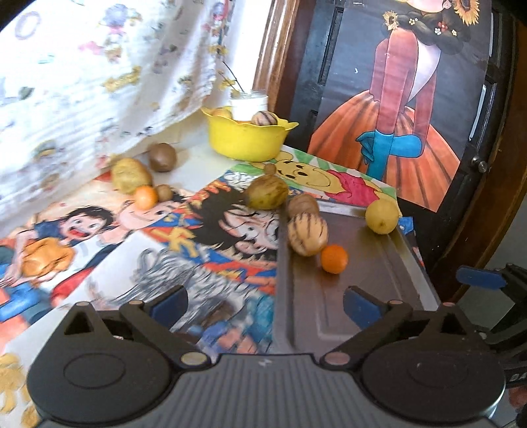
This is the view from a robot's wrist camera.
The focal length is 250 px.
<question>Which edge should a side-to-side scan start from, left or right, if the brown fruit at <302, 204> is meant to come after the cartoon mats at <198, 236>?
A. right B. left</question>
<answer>B.</answer>
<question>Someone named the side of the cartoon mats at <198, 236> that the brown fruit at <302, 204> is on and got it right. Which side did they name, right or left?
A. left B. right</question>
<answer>B.</answer>
